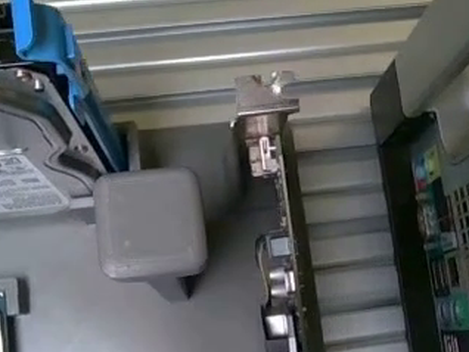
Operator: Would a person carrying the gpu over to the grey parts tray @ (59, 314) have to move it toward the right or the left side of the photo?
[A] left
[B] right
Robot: [A] left
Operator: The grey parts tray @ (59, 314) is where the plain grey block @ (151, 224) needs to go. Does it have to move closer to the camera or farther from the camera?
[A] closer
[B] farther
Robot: [B] farther
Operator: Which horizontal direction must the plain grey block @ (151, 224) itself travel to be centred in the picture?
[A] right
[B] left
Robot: [A] right
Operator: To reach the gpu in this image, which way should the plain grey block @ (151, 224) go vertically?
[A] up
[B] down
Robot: [B] down
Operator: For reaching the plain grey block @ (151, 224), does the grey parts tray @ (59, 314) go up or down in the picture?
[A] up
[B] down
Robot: [A] up
